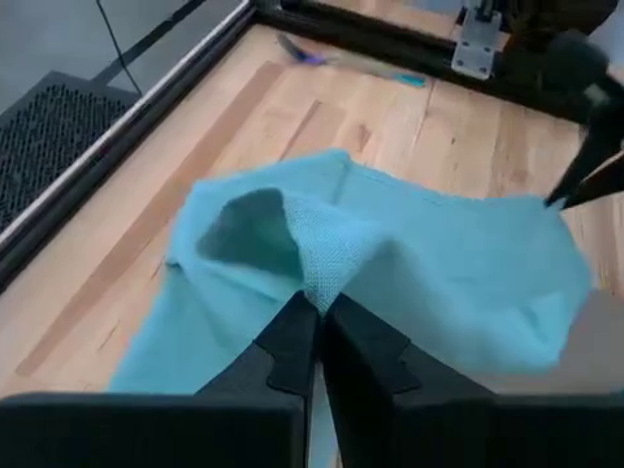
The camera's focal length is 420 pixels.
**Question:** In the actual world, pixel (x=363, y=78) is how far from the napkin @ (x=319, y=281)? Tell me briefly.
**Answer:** The direct distance between pixel (x=363, y=78) and the napkin @ (x=319, y=281) works out to 51.3 centimeters.

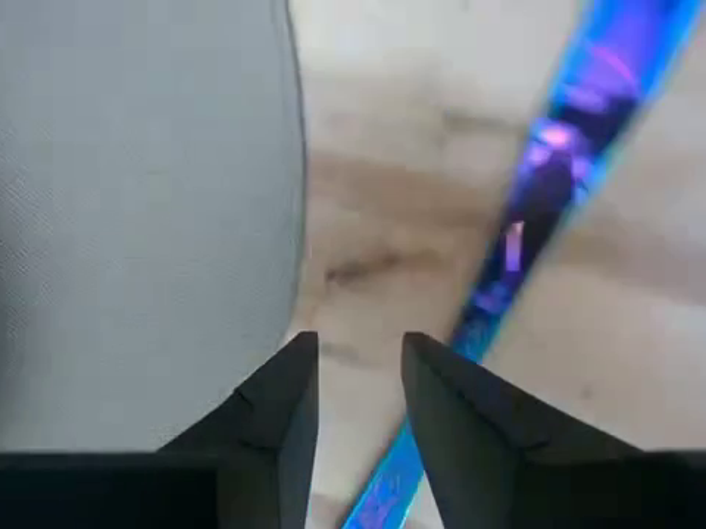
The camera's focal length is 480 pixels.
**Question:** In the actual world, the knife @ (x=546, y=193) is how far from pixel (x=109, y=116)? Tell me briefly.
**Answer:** The direct distance between the knife @ (x=546, y=193) and pixel (x=109, y=116) works out to 11.8 centimeters.

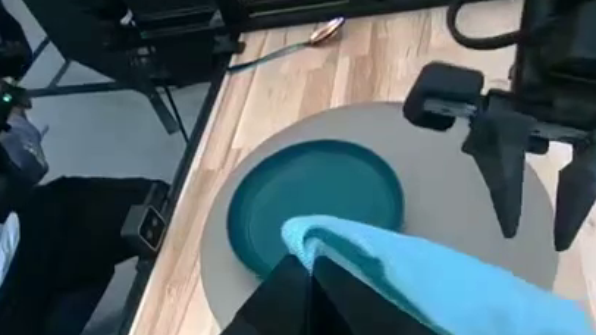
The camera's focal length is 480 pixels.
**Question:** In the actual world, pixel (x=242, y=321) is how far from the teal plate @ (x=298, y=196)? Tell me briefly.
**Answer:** The direct distance between pixel (x=242, y=321) and the teal plate @ (x=298, y=196) works out to 48.8 centimeters.

